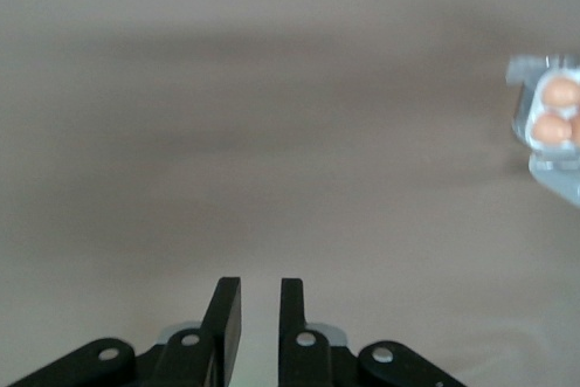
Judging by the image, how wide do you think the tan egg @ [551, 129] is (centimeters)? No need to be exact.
roughly 4 centimeters
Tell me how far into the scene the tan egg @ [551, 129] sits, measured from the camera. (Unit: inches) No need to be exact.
roughly 21 inches
